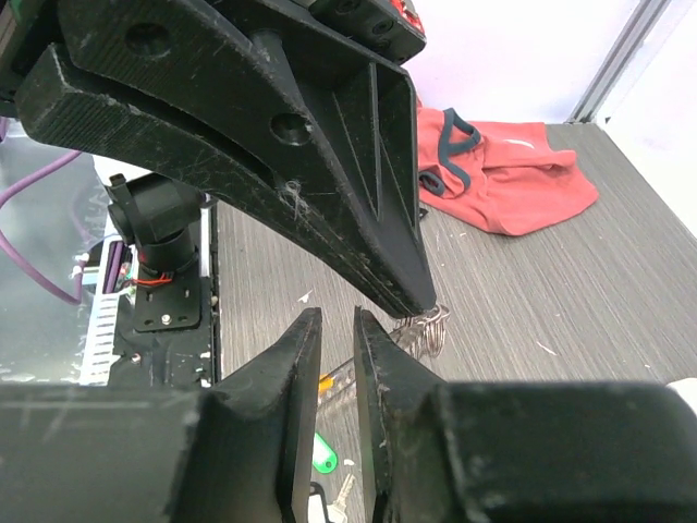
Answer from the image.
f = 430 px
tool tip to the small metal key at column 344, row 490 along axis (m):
0.011
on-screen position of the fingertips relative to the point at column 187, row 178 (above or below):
below
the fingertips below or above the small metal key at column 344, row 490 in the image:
above
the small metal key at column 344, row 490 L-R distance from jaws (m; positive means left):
-0.004
